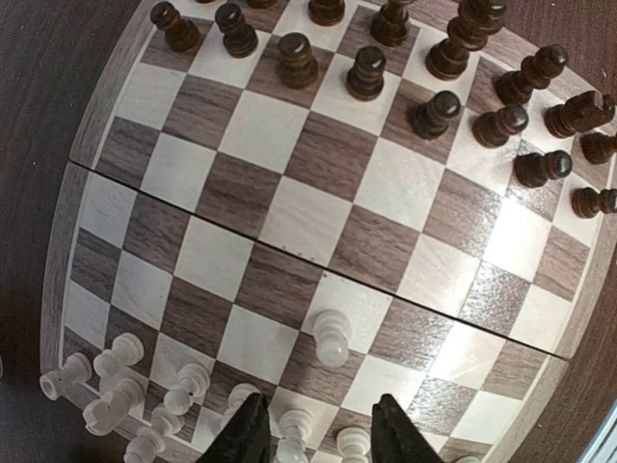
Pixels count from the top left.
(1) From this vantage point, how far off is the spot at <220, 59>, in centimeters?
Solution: 13 cm
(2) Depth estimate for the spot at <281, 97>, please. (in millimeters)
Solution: 127 mm
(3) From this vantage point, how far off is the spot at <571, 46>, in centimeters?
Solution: 14 cm
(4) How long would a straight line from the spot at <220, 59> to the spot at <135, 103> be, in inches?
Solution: 2 in
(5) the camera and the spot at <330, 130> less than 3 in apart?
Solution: no
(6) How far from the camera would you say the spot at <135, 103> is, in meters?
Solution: 0.13 m
